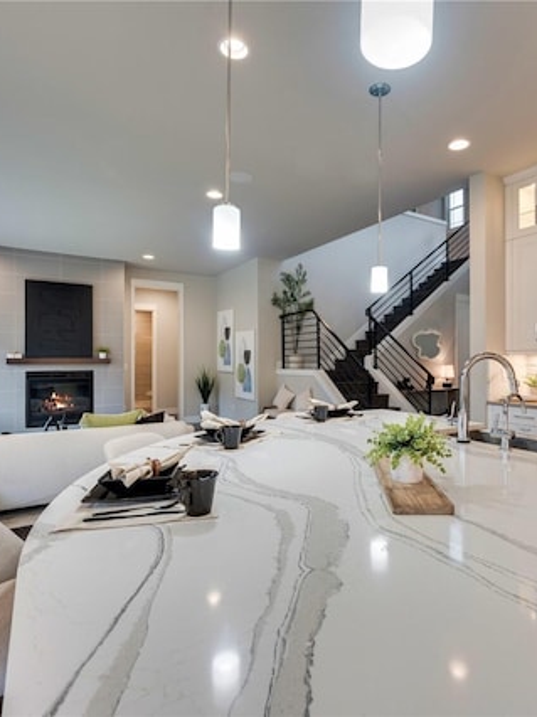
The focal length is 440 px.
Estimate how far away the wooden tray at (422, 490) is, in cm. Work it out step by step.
Edge pixels: (374, 466), (454, 514)
Real span: about 24.3 cm
Span in the image = sqrt((454 - 374)^2 + (514 - 466)^2) = 93 px
Distance = focal length * real span / span in the image = 440 * 24.3 / 93 = 115.0 cm
